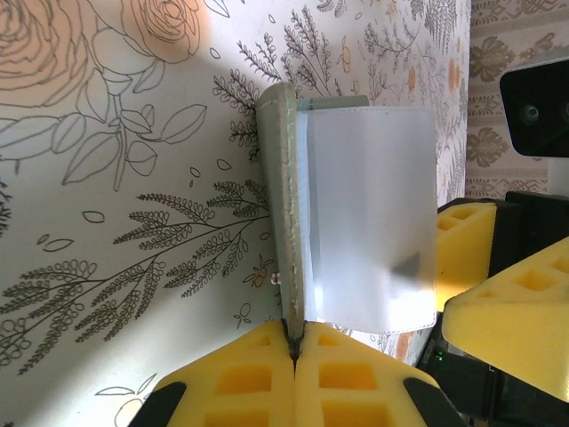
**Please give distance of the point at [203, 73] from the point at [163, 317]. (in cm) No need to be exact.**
About 8 cm.

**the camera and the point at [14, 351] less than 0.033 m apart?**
no

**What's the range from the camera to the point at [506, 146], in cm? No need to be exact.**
Somewhere near 57 cm.

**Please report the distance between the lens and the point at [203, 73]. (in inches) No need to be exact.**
I'd estimate 4 in.

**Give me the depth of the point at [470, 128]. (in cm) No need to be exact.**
The camera is 59 cm from the point at [470, 128].

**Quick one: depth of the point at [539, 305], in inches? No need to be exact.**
About 4 in.

